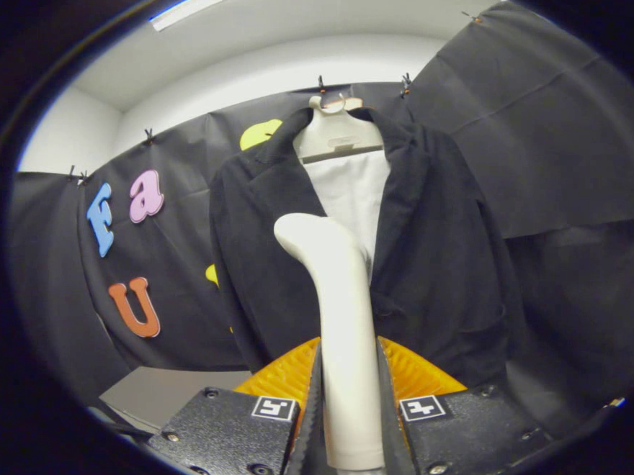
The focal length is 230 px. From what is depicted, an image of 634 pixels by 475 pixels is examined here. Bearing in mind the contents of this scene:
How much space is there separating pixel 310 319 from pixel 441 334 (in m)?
0.182

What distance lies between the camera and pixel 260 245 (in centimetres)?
27.8

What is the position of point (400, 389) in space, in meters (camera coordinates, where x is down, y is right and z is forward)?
(0.072, 0.031, 0.070)

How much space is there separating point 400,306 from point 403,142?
0.869 feet

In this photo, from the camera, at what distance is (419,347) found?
25.6 cm

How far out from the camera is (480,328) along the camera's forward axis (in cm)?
24.6

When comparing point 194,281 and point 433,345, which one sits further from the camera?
point 194,281

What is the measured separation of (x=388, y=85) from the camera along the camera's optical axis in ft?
2.716

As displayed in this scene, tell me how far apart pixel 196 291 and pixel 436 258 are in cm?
78.0

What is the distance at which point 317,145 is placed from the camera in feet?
1.063

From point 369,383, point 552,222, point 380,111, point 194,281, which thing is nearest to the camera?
point 369,383

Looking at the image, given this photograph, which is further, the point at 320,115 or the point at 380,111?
the point at 380,111

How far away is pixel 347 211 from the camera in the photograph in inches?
11.75

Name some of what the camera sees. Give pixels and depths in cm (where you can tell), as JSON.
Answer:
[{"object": "pale hanger", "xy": [336, 136]}, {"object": "garment steamer", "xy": [340, 320], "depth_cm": 11.6}, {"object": "dark jacket", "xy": [434, 256], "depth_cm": 28.2}]

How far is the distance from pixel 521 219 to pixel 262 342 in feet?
2.078

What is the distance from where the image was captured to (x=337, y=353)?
0.342ft

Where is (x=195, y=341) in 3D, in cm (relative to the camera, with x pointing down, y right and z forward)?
(45.0, -49.8, 72.6)

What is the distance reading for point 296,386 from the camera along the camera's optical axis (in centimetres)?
8.1
